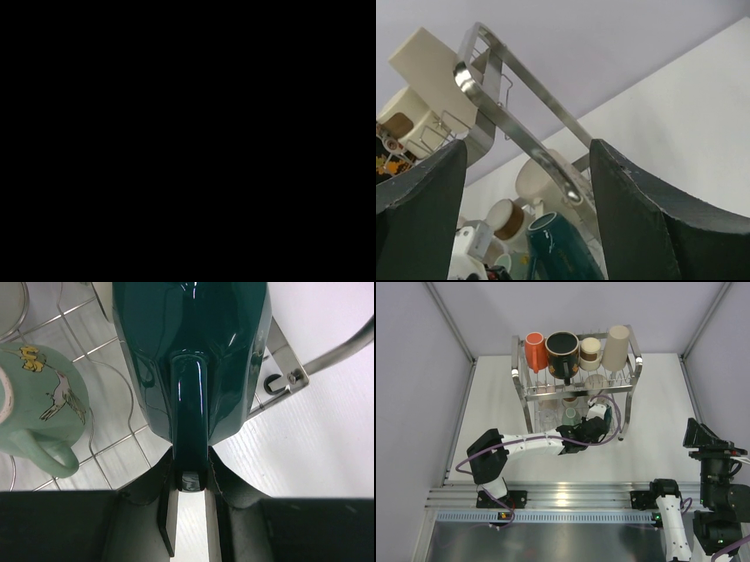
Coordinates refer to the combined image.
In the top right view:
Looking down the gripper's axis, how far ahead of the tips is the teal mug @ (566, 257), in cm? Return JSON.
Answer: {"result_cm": 4.8}
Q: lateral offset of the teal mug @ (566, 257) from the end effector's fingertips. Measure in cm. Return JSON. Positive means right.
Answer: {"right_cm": 4.5}
